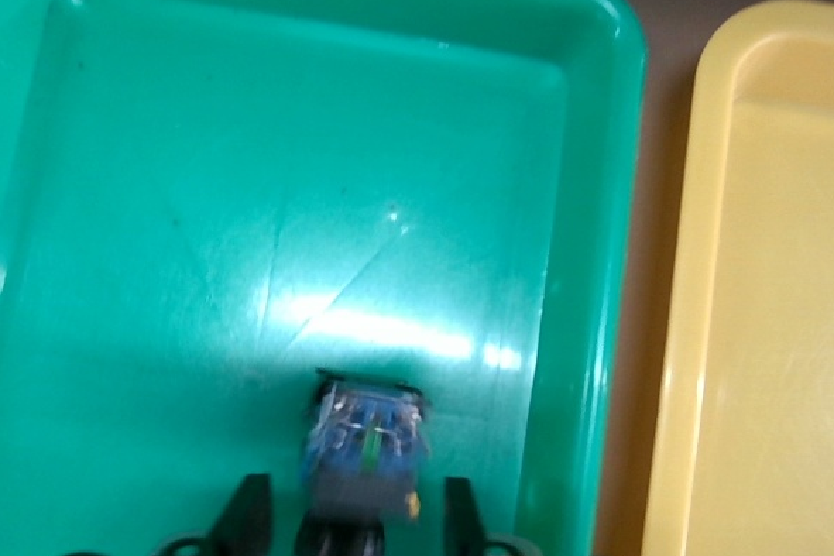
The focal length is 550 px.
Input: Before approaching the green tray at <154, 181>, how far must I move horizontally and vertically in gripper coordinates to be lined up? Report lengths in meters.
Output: Aligning the claw with the green tray at <154, 181> in the gripper's frame takes 0.082 meters left and 0.103 meters up.
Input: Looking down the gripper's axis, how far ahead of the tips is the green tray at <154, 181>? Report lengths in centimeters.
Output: Looks like 5.8 centimeters.
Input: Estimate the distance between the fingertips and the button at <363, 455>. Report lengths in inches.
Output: The fingertips are 0.7 inches from the button at <363, 455>.
